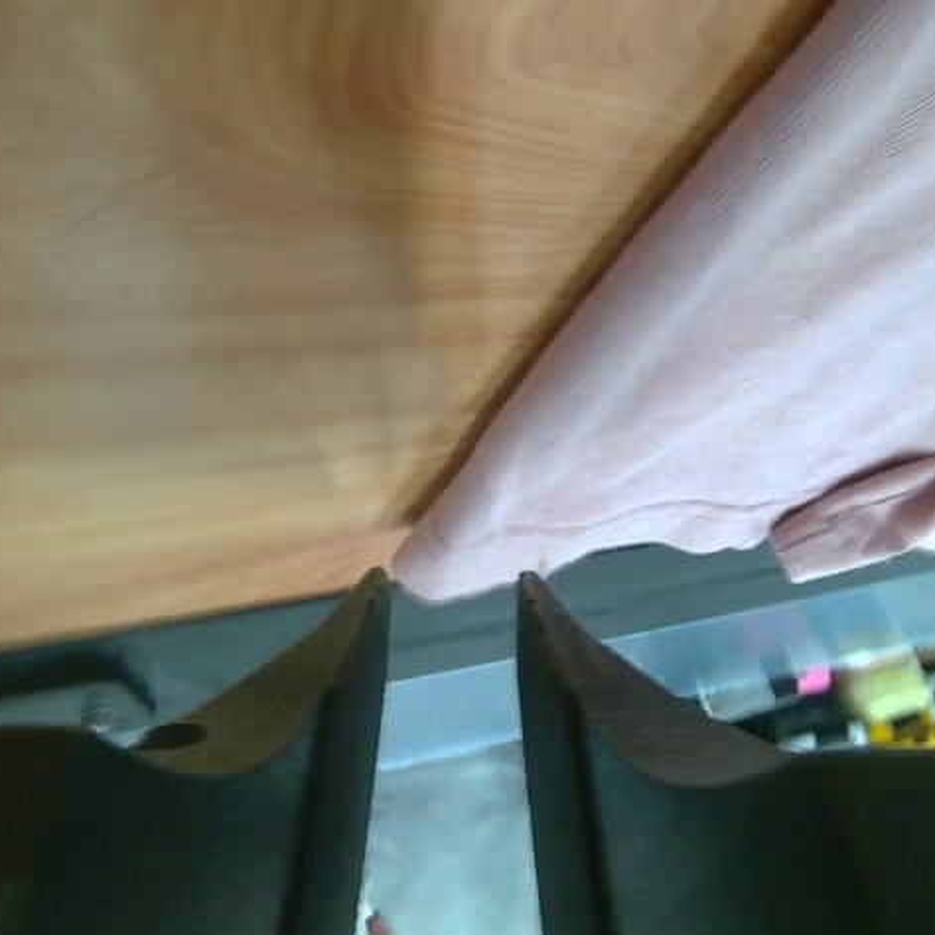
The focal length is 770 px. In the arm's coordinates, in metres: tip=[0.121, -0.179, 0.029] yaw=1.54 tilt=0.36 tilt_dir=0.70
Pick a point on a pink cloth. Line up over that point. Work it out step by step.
Pink cloth: at (823, 359)
Where the gripper would land: (421, 466)
Error right in the image ≈ 0.082 m
Error up in the image ≈ 0.016 m
Image right, in the arm's axes = (cos(yaw), sin(yaw)) = (cos(1.54), sin(1.54)) = (0.031, 1.000)
Image up, in the arm's axes = (-sin(yaw), cos(yaw)) = (-1.000, 0.031)
Move = error right * image right + error up * image up = 0.082 * (0.031, 1.000) + 0.016 * (-1.000, 0.031) = (-0.013, 0.082) m
Target = tip + move = (0.121, -0.179) + (-0.013, 0.082) = (0.108, -0.097) m
Length of the move = sqrt((-0.013)^2 + 0.082^2) = 0.083 m
Lined up before the move (within 0.02 m)? 0.083 >= 0.02, so no
